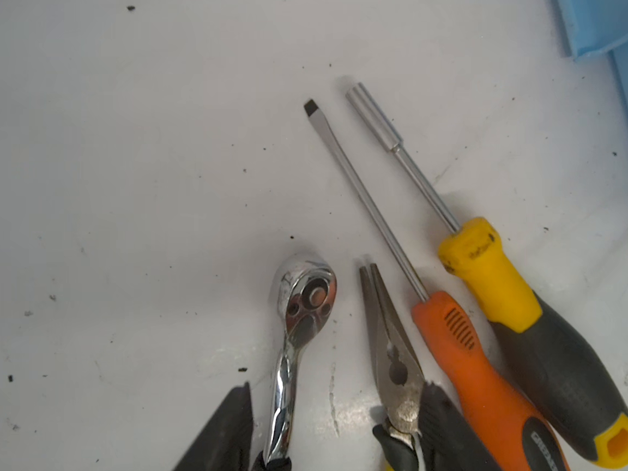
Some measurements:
Which side of the image, left or right, is nearer to the orange screwdriver @ (482, 380)?
(A) left
(B) right
Answer: (B) right
In photo terms, if a rope tied to the orange screwdriver @ (482, 380) is pulled leftwards, does the orange screwdriver @ (482, 380) move away from the centre or toward the centre?
(A) toward the centre
(B) away from the centre
Answer: (A) toward the centre
